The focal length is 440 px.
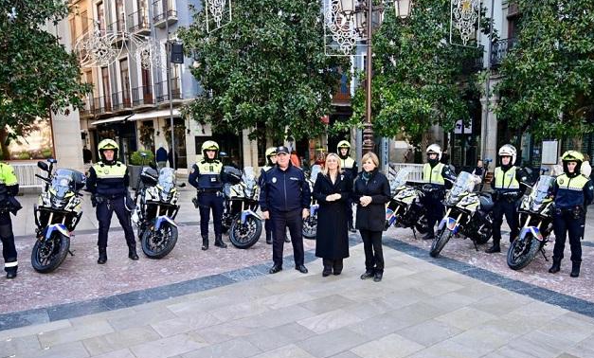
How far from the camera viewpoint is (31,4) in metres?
10.6

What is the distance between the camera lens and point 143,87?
77.7 feet

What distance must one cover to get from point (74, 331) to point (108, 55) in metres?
10.3

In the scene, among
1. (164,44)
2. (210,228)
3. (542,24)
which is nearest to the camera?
(210,228)

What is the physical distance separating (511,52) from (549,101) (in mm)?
2107

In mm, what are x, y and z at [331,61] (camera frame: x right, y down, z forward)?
(1115, -3857, 14304)

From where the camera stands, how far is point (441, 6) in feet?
45.3

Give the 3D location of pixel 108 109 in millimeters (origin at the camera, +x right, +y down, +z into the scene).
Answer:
(-11580, -4279, 26985)

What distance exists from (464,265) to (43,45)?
35.3ft

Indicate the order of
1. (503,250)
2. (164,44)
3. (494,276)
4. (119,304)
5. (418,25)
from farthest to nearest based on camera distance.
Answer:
(164,44), (418,25), (503,250), (494,276), (119,304)

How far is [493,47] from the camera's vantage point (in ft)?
51.9

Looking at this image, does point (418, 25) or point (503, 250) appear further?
point (418, 25)

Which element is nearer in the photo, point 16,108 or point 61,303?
point 61,303

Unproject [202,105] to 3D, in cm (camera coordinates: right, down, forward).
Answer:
(-322, -250, 1493)

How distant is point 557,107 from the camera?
10900 millimetres

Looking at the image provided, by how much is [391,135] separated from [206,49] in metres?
6.47

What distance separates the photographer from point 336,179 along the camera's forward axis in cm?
548

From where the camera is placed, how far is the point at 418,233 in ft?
27.3

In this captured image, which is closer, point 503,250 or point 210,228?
point 503,250

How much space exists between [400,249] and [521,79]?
24.1 feet

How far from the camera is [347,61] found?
14.5 m

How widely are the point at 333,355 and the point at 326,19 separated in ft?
39.1

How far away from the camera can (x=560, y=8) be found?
1127 centimetres
